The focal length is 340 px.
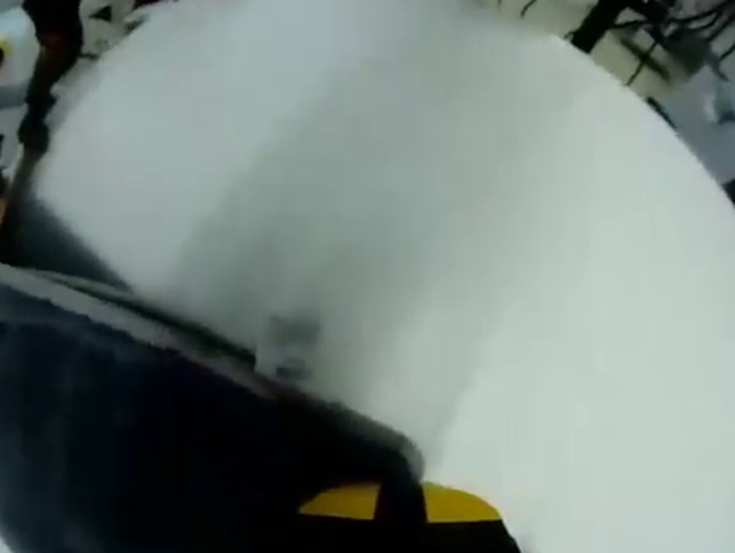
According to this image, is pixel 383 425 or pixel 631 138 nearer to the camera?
pixel 383 425

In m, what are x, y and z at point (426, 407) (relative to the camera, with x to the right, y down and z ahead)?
(0.024, 0.053, 0.130)

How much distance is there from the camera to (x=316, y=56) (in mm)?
194

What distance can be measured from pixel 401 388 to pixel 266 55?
0.225m

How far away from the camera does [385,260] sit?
14.9 centimetres

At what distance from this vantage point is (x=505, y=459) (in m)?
0.126

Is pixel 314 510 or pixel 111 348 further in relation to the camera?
pixel 111 348

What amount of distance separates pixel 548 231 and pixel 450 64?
141 mm

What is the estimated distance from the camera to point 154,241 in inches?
5.53

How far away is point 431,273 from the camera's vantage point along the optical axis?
15.0 cm

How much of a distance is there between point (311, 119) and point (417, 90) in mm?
70

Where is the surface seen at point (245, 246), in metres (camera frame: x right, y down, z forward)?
(-0.054, -0.015, 0.144)

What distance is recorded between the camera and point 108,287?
0.128 m

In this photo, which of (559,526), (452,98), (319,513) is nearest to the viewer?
(319,513)

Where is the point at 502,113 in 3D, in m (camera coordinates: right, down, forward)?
(0.086, -0.112, 0.195)

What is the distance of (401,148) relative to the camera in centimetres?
17.2

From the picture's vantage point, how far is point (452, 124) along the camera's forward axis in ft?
0.603

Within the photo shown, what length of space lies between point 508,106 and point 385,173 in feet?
0.376

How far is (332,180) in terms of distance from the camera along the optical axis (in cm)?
16.0

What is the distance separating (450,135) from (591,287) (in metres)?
0.117

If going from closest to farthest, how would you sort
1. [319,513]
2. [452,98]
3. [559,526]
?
[319,513]
[559,526]
[452,98]
